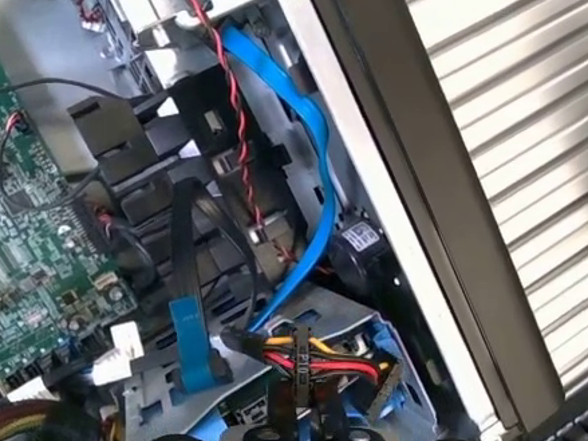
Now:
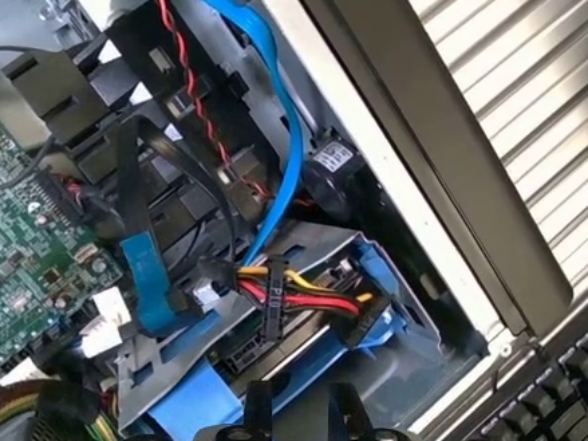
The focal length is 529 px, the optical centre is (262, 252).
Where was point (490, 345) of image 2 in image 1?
[483, 434]
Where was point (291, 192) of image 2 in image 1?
[314, 259]
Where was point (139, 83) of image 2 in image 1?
[191, 140]
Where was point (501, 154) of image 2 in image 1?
[508, 241]
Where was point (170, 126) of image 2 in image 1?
[212, 182]
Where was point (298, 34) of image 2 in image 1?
[350, 130]
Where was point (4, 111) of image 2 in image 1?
[52, 137]
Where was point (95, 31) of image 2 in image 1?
[158, 86]
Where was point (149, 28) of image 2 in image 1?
[208, 93]
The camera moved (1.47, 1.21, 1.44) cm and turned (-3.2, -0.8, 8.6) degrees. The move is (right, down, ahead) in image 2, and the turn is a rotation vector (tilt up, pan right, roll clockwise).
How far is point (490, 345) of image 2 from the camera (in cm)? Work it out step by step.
Same point in image 1: (483, 434)
Lens distortion: small
With the camera's turn undone = (483, 434) rotated by (3.2, 0.8, -8.6) degrees = (511, 368)
Disparity in y = 368 − 345 = 23 px
Pixels from centre = 368 − 252 = 116 px
Depth = (focal length × move down − pixels from centre × move ahead) ÷ disparity = (529 × 1.21 − 116 × 1.44) ÷ 23 = (640.09 − 167.04) ÷ 23 = 473.05 ÷ 23 = 20.6 cm
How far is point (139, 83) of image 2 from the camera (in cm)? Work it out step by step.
Same point in image 1: (191, 140)
Lens distortion: small
With the camera's turn undone = (191, 140) rotated by (3.2, 0.8, -8.6) degrees = (179, 121)
Disparity in x = 179 − 139 = 40 px
Pixels from centre = 179 − 262 = -83 px
Depth = (focal length × move right − pixels from centre × move ahead) ÷ disparity = (529 × 1.47 − (-83) × 1.44) ÷ 40 = (777.63 − (-119.52)) ÷ 40 = 897.15 ÷ 40 = 22.4 cm
